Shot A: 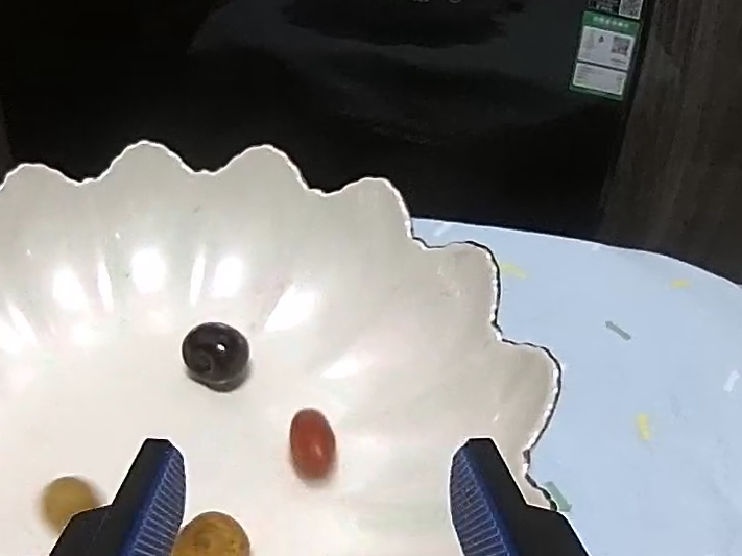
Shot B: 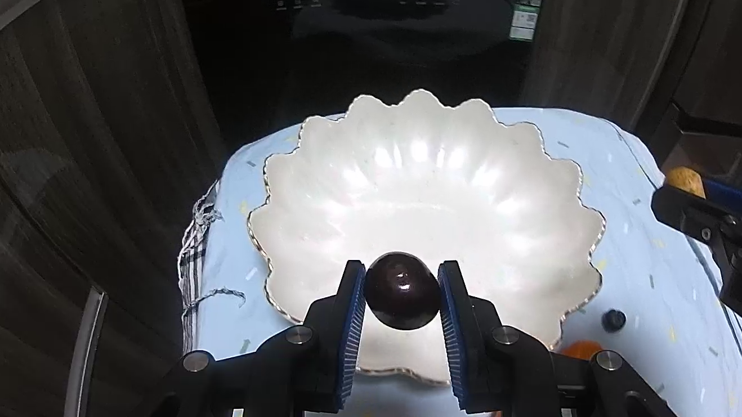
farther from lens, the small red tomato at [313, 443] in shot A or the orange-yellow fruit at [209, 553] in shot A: The small red tomato.
